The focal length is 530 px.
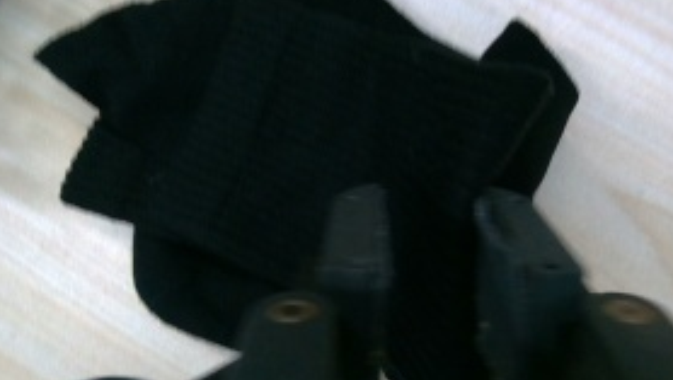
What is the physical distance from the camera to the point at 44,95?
0.606 feet

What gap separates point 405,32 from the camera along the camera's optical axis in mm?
162

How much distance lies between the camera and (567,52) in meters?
0.16

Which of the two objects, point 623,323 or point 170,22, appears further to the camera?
point 170,22

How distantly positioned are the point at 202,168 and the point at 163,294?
0.04 metres

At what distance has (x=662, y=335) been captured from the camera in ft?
0.20

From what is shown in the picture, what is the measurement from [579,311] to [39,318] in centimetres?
17.7

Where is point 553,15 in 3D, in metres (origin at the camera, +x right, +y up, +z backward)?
(0.070, 0.056, -0.164)

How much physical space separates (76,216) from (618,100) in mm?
182

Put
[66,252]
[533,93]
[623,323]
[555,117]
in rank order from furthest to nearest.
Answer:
[66,252] → [555,117] → [533,93] → [623,323]

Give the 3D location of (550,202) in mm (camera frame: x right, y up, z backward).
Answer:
(69, -4, -163)

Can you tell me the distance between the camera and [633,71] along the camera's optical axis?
0.525 feet

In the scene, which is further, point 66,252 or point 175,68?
point 66,252

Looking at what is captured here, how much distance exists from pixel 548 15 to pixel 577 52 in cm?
1.5

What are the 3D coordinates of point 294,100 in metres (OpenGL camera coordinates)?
(-0.012, 0.026, -0.156)

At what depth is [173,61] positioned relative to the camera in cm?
16.2

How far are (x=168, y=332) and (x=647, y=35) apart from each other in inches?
7.22

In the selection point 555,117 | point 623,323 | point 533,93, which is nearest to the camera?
point 623,323

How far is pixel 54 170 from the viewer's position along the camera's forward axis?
0.18 meters

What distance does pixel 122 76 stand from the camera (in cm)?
16.1

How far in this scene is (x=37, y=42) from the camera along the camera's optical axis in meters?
0.18

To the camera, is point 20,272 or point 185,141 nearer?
point 185,141

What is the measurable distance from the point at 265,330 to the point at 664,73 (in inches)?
6.13
